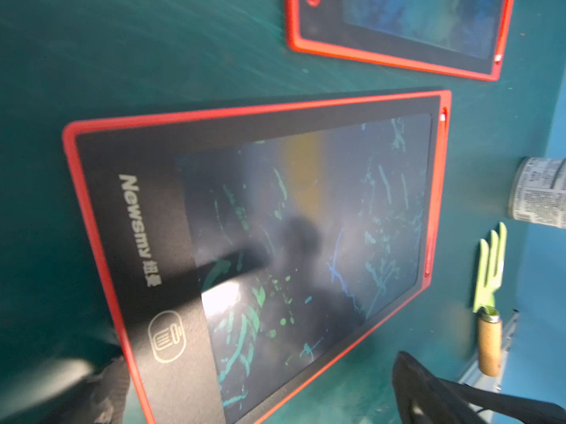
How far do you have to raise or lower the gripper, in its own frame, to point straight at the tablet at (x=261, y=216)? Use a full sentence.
In the tool frame, the vertical correction needed to align with the tablet at (x=261, y=216) is 0.032 m up.
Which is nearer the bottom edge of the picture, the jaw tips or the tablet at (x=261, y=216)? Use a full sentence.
The jaw tips are closer to the bottom edge than the tablet at (x=261, y=216).
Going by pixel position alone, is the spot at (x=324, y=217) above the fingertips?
Yes.
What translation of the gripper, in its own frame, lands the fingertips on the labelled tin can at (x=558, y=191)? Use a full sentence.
Using the gripper's own axes, the move from the fingertips to the labelled tin can at (x=558, y=191) is 0.303 m to the right, 0.022 m down and 0.183 m forward.
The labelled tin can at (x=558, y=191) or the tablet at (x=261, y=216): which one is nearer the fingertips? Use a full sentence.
The jaws are nearer to one of the labelled tin can at (x=558, y=191) and the tablet at (x=261, y=216), namely the tablet.
